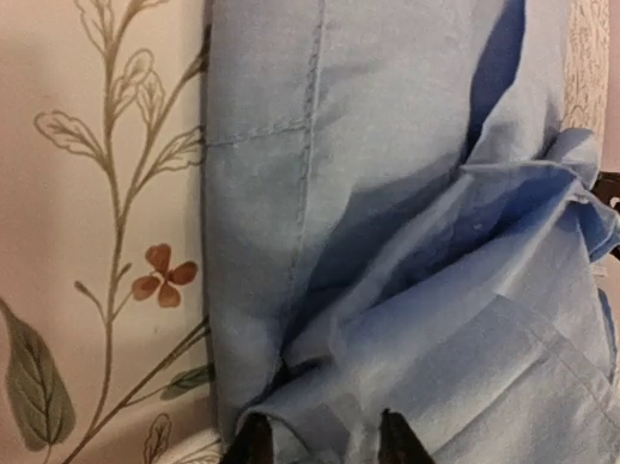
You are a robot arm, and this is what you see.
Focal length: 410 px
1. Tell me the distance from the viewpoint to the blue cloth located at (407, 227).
Approx. 11.8 centimeters
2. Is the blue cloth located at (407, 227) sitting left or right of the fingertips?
Right
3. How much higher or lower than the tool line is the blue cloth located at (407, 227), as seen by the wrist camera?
3.5 centimeters up
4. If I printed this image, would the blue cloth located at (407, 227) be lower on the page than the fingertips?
No
